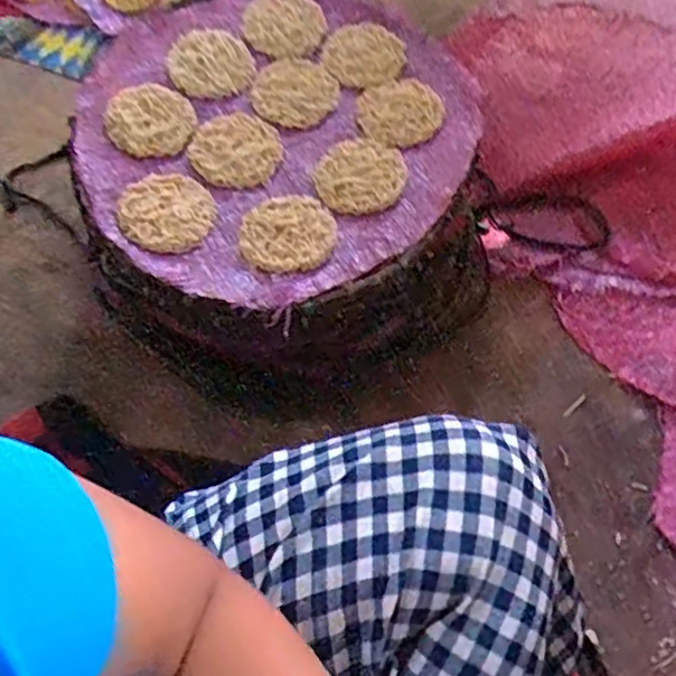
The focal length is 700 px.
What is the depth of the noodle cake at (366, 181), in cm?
58.1
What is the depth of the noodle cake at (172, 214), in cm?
56.3
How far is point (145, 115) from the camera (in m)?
0.60
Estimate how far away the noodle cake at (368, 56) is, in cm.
64.5
